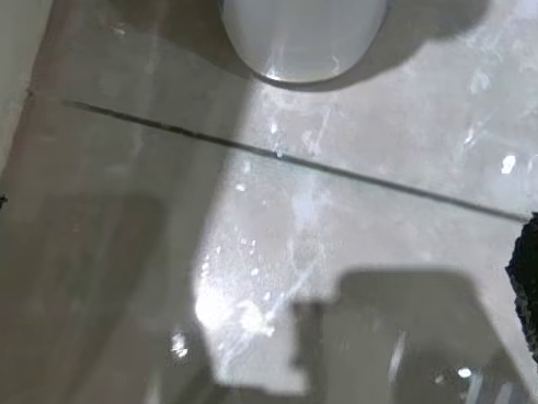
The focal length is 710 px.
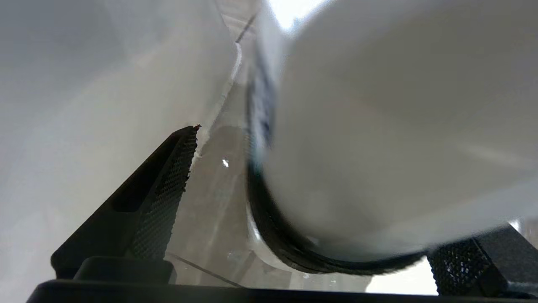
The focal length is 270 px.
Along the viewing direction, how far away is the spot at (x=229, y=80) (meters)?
The depth of the spot at (x=229, y=80) is 0.286 metres.

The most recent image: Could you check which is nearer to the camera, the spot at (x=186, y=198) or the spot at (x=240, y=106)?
Of the spot at (x=186, y=198) and the spot at (x=240, y=106), the lower depth value goes to the spot at (x=186, y=198).

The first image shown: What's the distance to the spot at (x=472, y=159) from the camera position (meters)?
The z-distance from the camera to the spot at (x=472, y=159) is 0.276 metres.

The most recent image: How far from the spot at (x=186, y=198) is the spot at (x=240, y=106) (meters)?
Taking depth into account, the spot at (x=240, y=106) and the spot at (x=186, y=198) are 0.106 metres apart.

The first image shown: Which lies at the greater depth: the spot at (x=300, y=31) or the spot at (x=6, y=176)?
Out of the spot at (x=300, y=31) and the spot at (x=6, y=176), the one further from the camera is the spot at (x=6, y=176).

